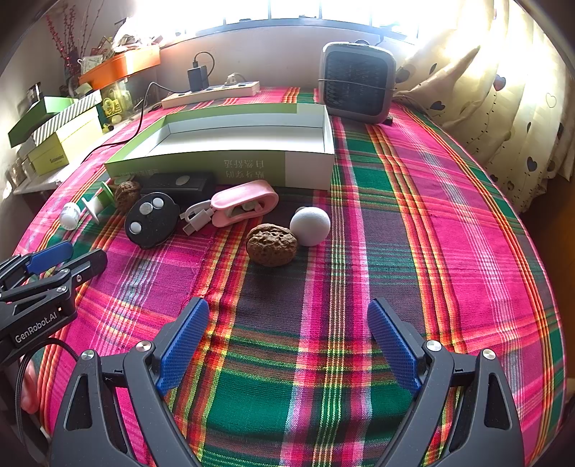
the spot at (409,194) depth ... 0.18 m.
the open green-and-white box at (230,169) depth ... 0.17 m.
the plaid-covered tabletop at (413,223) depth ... 0.16 m.
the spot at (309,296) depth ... 0.12 m.
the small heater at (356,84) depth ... 0.25 m.
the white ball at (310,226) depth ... 0.13 m.
